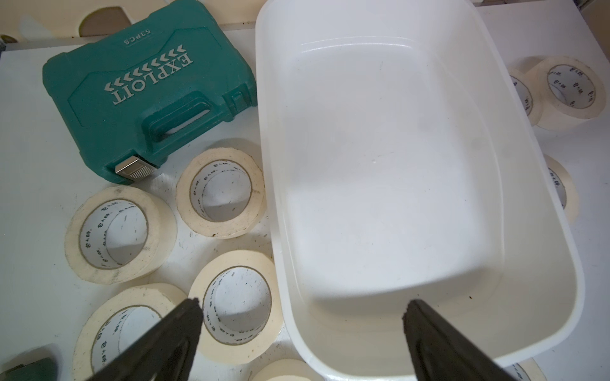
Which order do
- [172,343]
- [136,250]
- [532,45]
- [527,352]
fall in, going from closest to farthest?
[172,343], [527,352], [136,250], [532,45]

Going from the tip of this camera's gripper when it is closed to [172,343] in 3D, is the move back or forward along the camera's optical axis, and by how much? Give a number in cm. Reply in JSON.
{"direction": "back", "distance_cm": 2.0}

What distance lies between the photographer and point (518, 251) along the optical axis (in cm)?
28.5

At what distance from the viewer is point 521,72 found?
0.39m

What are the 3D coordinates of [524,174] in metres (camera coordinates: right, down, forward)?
(0.295, -0.019, 0.284)

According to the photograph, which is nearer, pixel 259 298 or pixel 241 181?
pixel 259 298

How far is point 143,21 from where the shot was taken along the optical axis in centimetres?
31.5

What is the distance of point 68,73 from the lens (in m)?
0.29

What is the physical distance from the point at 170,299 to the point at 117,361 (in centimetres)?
22.5

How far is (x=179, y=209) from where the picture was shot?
0.892ft

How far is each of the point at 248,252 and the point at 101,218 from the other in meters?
0.20

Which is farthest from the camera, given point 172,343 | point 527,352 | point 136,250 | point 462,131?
point 462,131

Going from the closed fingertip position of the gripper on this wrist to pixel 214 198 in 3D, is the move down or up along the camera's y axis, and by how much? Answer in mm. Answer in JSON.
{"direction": "up", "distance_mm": 38}

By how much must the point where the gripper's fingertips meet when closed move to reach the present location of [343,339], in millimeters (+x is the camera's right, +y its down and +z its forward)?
(46, 113, 152)

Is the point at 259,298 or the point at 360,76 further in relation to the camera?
the point at 360,76

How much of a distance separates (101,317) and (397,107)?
48.5cm

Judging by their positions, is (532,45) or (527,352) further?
(532,45)

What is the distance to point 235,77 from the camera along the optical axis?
302 millimetres

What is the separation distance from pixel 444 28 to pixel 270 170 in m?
0.36

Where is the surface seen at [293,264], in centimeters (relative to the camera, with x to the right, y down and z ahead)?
(-1.3, 9.2, 27.8)

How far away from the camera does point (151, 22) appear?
31.6 cm

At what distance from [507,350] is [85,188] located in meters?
0.55

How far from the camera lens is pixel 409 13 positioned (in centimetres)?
34.8

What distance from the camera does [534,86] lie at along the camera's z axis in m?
0.36

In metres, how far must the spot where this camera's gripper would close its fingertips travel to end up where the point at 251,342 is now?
0.19

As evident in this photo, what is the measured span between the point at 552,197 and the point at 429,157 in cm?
14.2

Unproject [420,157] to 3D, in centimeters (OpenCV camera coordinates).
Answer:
(18.7, -4.8, 34.1)
